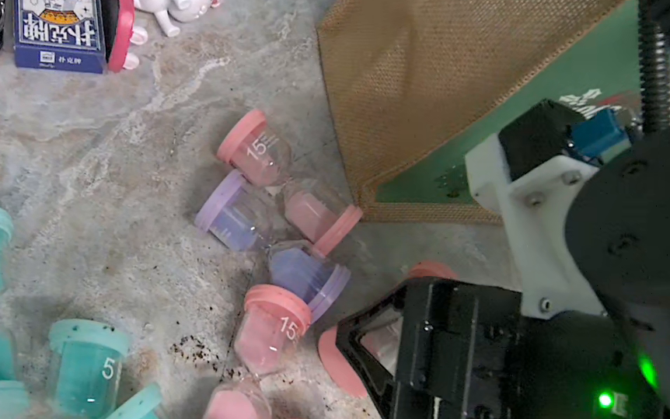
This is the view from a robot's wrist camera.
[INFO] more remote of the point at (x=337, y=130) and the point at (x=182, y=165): the point at (x=337, y=130)
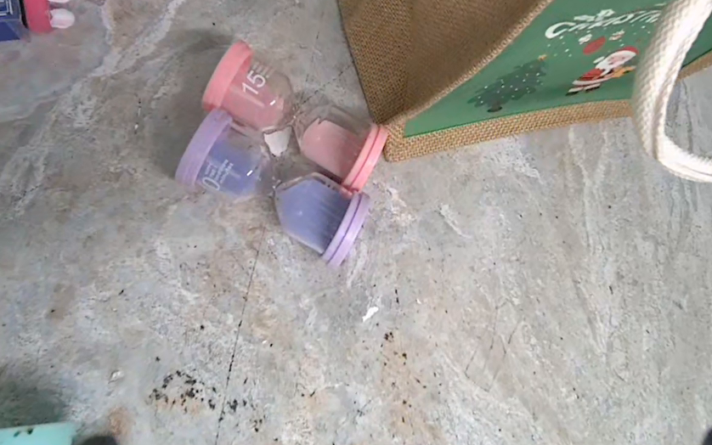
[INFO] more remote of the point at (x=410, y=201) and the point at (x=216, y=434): the point at (x=410, y=201)
